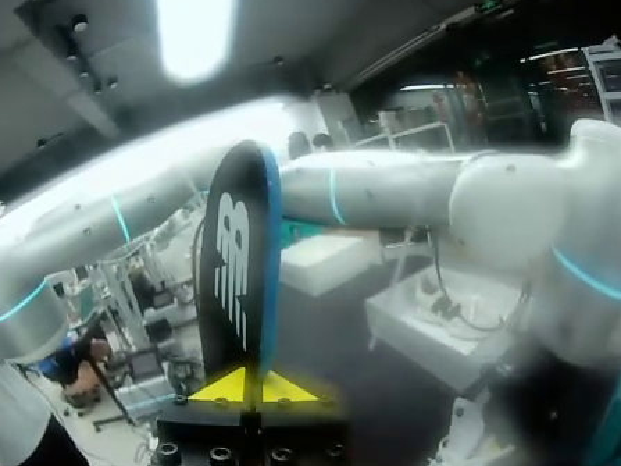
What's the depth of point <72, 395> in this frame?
1.59 m
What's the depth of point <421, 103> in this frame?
4.04 m
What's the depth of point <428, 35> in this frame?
2.99 m
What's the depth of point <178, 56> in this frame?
1.62 m
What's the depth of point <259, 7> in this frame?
2.59 m
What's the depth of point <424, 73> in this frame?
3.78 m
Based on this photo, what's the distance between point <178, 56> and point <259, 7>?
1.70 m
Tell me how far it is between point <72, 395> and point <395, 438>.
2.65 m
